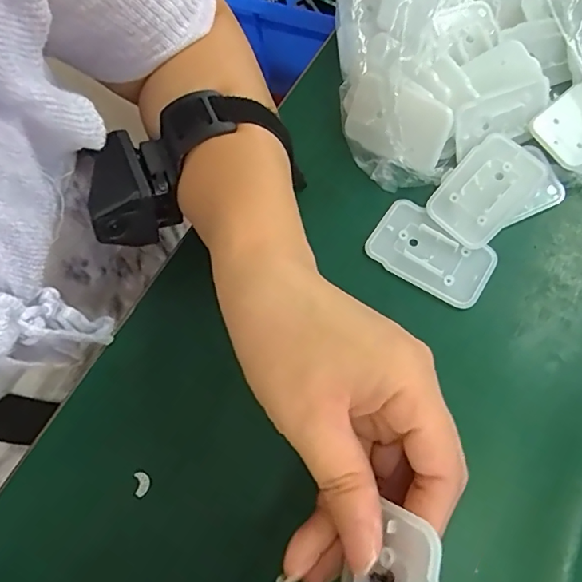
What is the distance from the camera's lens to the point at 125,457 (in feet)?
0.93

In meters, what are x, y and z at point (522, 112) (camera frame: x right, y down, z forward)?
(0.141, -0.108, 0.274)

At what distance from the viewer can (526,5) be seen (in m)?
0.29

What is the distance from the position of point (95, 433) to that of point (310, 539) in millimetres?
140

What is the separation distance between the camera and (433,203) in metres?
0.28

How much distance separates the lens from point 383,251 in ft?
0.93

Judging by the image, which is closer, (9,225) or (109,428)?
(9,225)

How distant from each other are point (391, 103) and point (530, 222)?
10.9cm

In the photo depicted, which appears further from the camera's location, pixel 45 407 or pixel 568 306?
pixel 45 407

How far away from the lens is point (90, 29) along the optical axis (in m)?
0.24

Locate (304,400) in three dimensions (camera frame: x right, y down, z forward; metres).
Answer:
(0.006, 0.036, 0.182)

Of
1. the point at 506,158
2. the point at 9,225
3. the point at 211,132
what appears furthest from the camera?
the point at 506,158

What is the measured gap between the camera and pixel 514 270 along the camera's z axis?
269 millimetres

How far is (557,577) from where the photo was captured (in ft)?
0.74

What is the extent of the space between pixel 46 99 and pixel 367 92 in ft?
0.56

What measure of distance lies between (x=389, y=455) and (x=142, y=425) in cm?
13.8

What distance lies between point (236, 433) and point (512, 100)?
0.790 feet

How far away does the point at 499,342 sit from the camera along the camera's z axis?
10.30 inches

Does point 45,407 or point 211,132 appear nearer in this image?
point 211,132

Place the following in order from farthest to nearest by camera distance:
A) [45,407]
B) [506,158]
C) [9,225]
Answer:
1. [45,407]
2. [506,158]
3. [9,225]

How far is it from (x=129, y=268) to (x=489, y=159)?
0.24m

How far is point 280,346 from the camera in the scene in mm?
182

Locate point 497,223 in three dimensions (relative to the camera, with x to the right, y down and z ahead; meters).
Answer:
(0.119, -0.039, 0.269)
